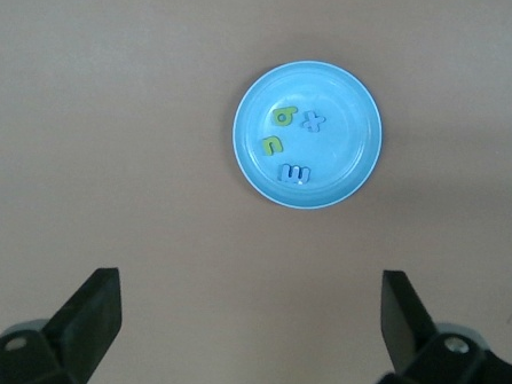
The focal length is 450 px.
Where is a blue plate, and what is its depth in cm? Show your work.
Position in the image: (306, 134)
Edge pixels: (233, 134), (380, 134)
Size in the image = 380 - 233 = 147 px
Real size ≈ 19.9 cm
Depth = focal length * real size / size in the image = 450 * 19.9 / 147 = 60.9 cm
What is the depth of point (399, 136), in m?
0.63
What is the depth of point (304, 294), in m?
0.64
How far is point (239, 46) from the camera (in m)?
0.61
